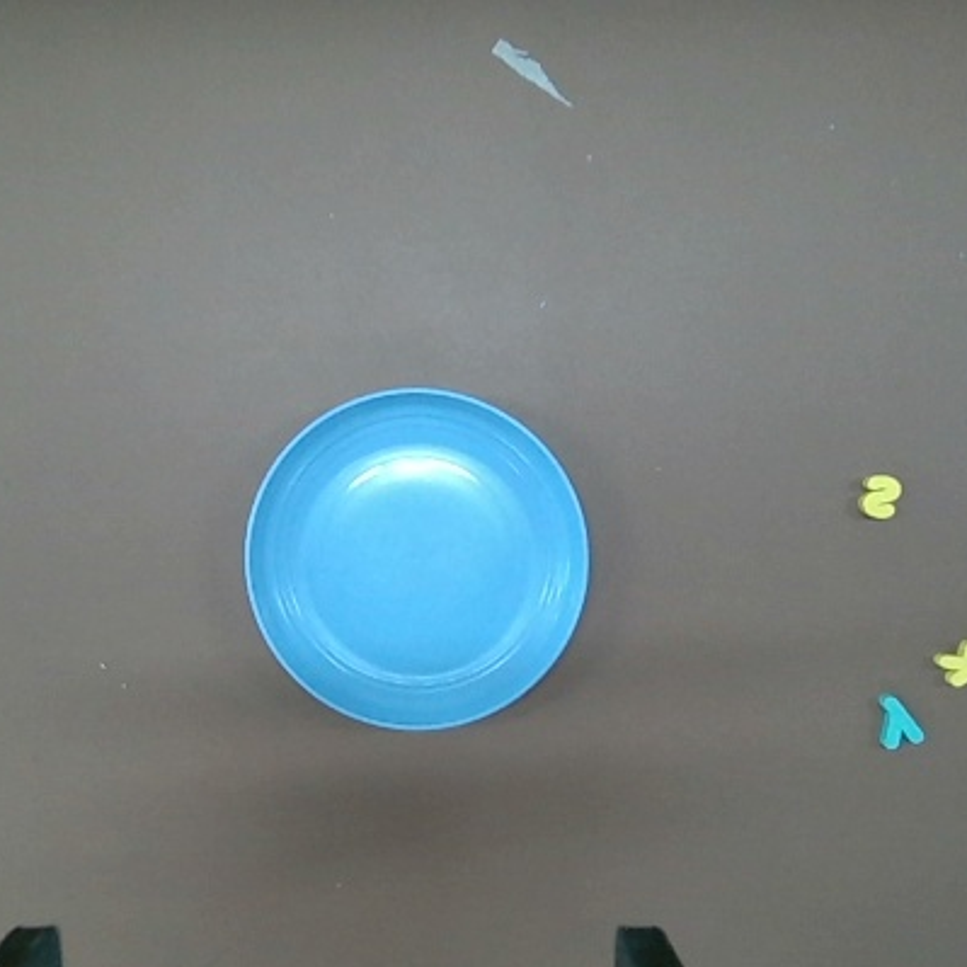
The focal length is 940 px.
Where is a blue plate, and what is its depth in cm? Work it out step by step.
Position in the image: (418, 531)
Opposite edges: (245, 558), (587, 558)
Apparent size = 587 - 245 = 342 px
Physical size ≈ 19.8 cm
Distance from the camera = focal length · physical size / apparent size = 940 · 19.8 / 342 = 54.4 cm
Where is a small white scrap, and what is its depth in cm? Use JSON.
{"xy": [519, 61], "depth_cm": 52.8}
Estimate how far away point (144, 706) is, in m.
0.588
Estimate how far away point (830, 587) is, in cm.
55.8
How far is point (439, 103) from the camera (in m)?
0.533
